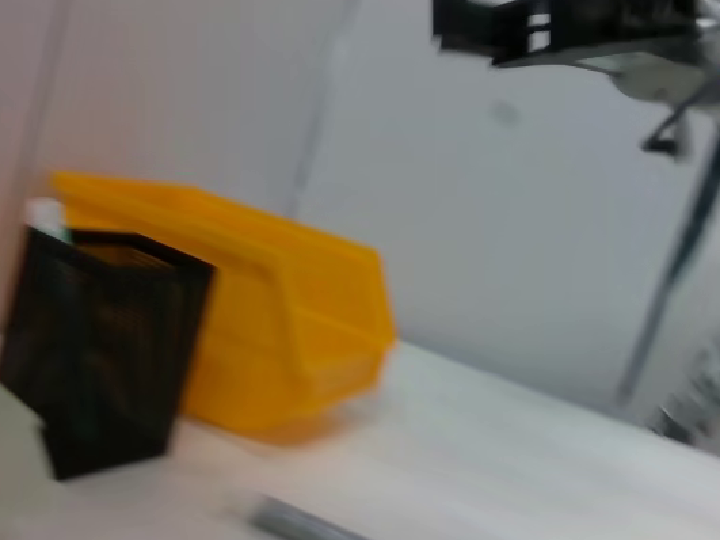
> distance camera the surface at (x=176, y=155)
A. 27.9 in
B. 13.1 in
A
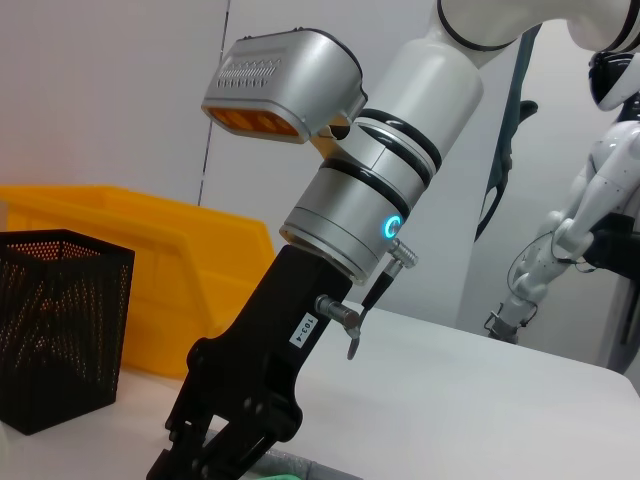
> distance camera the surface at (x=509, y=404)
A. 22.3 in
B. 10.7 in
A
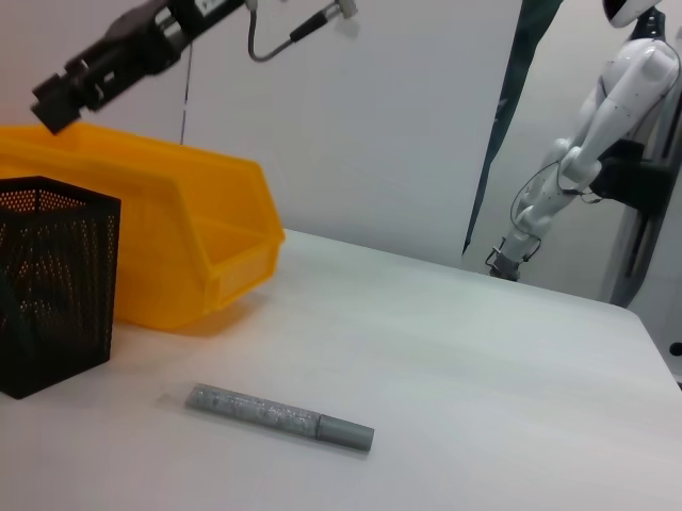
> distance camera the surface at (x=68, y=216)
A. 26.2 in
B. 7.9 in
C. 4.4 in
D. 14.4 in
D
